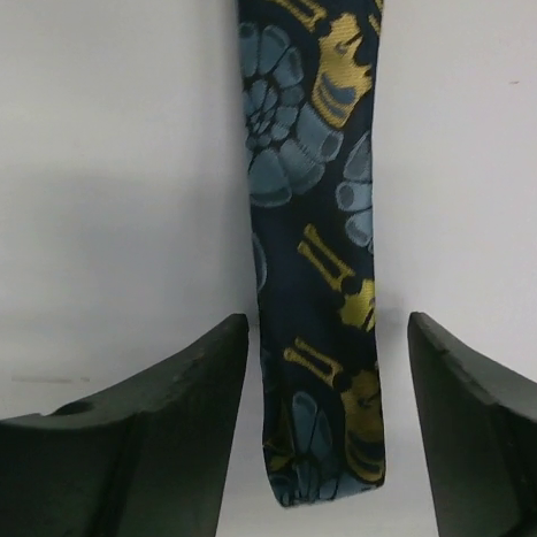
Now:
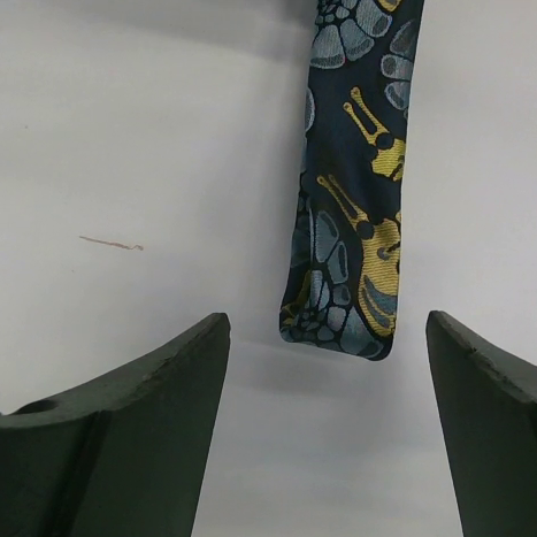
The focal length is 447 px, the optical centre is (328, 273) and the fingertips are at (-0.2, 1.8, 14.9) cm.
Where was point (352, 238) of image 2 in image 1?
[330, 396]
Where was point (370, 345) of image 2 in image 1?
[364, 490]
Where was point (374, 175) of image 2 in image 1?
[344, 326]
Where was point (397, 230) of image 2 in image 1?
[376, 380]
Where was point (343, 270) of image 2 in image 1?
[327, 441]
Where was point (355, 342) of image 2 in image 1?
[349, 492]
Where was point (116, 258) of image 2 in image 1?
[61, 392]
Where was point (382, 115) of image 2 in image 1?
[345, 254]
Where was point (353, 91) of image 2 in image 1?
[307, 229]
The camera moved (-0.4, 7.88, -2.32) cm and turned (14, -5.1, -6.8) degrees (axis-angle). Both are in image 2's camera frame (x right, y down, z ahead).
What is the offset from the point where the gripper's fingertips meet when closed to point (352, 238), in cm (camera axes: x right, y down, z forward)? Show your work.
Same point in image 1: (330, 396)
Lens distortion: small
Without the rotation = (330, 396) rotated by (-14, 5.1, 6.8) degrees = (349, 527)
Parallax in y = 527 - 238 = 289 px
Pixels from centre = 527 - 273 = 254 px
Depth = (focal length * move down - pixels from centre * move ahead) / parallax = (447 * 7.88 - 254 * (-2.32)) / 289 = (3522.36 - (-589.28)) / 289 = 4111.64 / 289 = 14.2 cm
Right of the camera = (x - centre x) * depth / focal length = (352 - 328) * 14.2 / 447 = 0.8 cm
Down from the camera = (y - centre y) * depth / focal length = (238 - 273) * 14.2 / 447 = -1.1 cm
From the fingertips = (right, down, depth) - fingertips = (0.8, -1.1, 14.2) - (-0.2, 1.8, 14.9) = (1.0, -2.9, -0.7) cm
Between the fingers? no
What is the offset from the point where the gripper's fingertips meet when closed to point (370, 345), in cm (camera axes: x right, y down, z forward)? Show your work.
Same point in image 1: (364, 490)
Lens distortion: small
Without the rotation = (364, 490) rotated by (-14, 5.1, 6.8) degrees = (376, 656)
Parallax in y = 656 - 345 = 311 px
Pixels from centre = 656 - 273 = 383 px
Depth = (focal length * move down - pixels from centre * move ahead) / parallax = (447 * 7.88 - 383 * (-2.32)) / 311 = (3522.36 - (-888.56)) / 311 = 4410.92 / 311 = 14.2 cm
Right of the camera = (x - centre x) * depth / focal length = (370 - 328) * 14.2 / 447 = 1.3 cm
Down from the camera = (y - centre y) * depth / focal length = (345 - 273) * 14.2 / 447 = 2.3 cm
From the fingertips = (right, down, depth) - fingertips = (1.3, 2.3, 14.2) - (-0.2, 1.8, 14.9) = (1.5, 0.5, -0.7) cm
Between the fingers? yes
